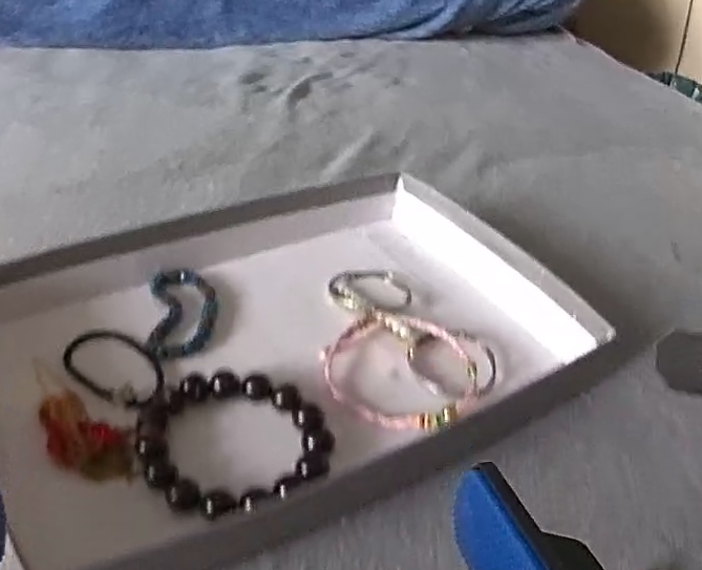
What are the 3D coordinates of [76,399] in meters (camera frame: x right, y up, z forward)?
(-0.124, -0.052, 0.272)

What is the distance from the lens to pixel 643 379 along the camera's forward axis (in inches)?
13.67

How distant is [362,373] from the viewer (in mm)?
321

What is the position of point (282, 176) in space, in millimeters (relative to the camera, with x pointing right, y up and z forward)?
(-52, 85, 501)

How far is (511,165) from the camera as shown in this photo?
1.895 ft

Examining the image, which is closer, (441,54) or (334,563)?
(334,563)

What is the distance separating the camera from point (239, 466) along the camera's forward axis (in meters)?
0.261

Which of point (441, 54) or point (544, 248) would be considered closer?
point (544, 248)

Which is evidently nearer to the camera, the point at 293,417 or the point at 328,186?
the point at 293,417

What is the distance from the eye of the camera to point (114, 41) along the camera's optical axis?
838 millimetres

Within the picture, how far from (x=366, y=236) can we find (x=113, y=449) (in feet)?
0.743

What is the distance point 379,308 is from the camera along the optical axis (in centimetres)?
36.4

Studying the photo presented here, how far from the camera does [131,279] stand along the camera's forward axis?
1.149 feet

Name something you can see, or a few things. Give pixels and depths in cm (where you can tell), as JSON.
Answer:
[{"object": "black bead bracelet", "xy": [233, 445]}, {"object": "white floor", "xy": [268, 318], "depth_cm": 34.7}, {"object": "pink cord bracelet", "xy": [390, 366]}]

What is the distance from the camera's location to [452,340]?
337 mm

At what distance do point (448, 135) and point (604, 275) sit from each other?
9.53 inches

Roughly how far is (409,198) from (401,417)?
180mm

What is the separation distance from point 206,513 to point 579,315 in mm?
219
